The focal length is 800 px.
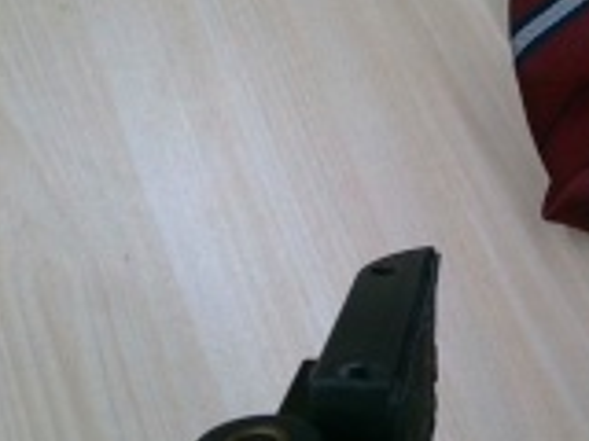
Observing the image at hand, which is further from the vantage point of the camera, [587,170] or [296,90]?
[296,90]

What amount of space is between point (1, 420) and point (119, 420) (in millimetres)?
35

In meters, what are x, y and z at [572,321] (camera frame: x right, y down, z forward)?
(0.070, 0.026, 0.194)

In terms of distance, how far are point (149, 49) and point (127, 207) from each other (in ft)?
0.157

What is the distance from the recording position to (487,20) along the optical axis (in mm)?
219

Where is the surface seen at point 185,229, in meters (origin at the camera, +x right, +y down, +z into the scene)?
(-0.029, 0.003, 0.236)

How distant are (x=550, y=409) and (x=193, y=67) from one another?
141 mm

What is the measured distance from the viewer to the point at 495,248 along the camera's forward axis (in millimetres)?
205

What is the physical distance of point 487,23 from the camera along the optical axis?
8.62 inches

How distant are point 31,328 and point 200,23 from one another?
9.9 cm

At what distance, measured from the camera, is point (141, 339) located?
23.3cm

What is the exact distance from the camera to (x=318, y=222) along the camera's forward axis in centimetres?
22.3

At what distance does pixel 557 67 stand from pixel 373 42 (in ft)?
0.236

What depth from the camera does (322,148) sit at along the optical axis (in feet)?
0.747

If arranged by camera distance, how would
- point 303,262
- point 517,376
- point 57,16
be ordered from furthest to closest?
point 57,16 > point 303,262 > point 517,376

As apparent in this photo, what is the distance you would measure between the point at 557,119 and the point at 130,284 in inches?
5.01

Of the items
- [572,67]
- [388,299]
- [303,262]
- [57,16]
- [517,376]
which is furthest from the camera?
[57,16]

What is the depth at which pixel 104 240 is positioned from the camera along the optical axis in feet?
0.800

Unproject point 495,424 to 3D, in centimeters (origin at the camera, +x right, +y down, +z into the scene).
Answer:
(5.0, 5.2, 19.6)

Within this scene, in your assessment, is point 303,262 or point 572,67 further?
point 303,262

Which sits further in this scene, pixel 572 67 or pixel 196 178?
pixel 196 178

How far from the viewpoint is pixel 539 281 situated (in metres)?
0.199

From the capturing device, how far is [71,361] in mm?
239
